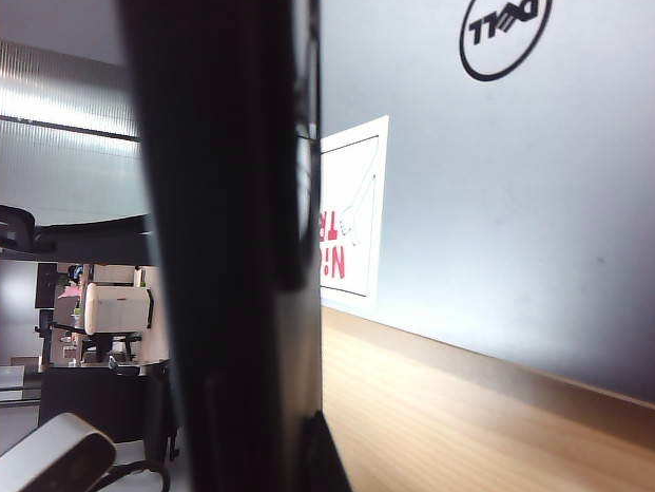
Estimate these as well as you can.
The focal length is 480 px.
In this image, the depth of pixel <395, 138> is roughly 0.21 m.
In this image, the depth of pixel <535, 287> is roughly 0.14 m.
In this image, the depth of pixel <107, 176> is roughly 4.23 m.
In this image, the depth of pixel <109, 154> is roughly 4.18 m.
In this image, the depth of pixel <4, 326> is roughly 4.28 m.
In this image, the depth of pixel <580, 168> is roughly 0.13 m.
Relative to the camera, pixel <78, 36> sits at a depth of 3.60 m.
